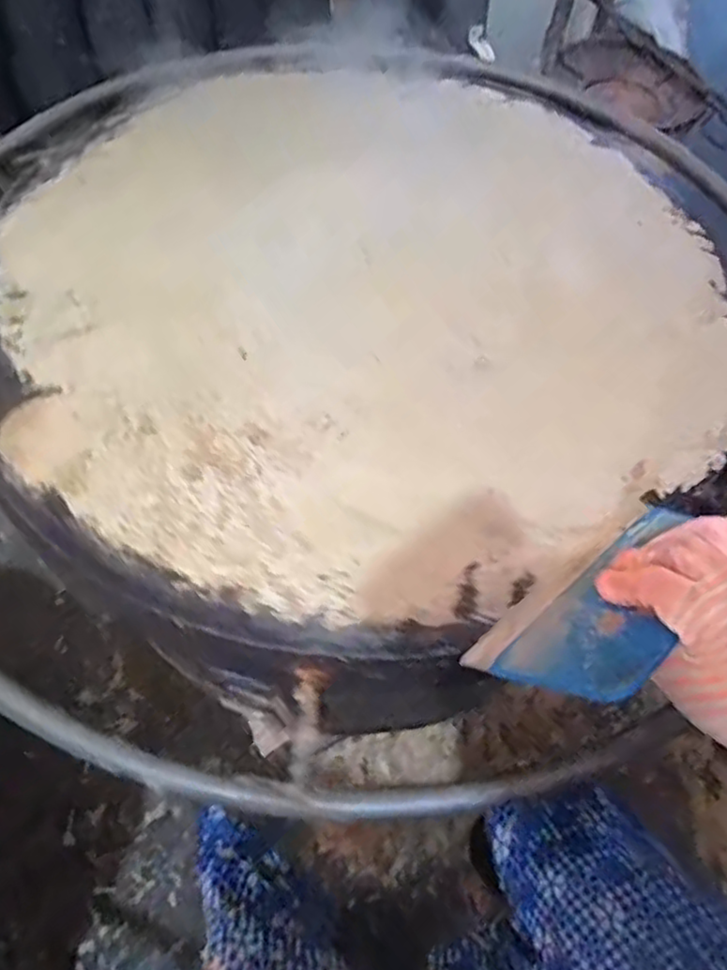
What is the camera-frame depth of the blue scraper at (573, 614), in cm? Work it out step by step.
Edges: (475, 669), (688, 514)
Actual size across the view ~ 15.5 cm
Size in the image = sqrt((688 - 475)**2 + (669 - 514)**2) = 263 px
Focal length ~ 680 px
Depth = focal length * actual size / size in the image = 680 * 15.5 / 263 = 40.1 cm
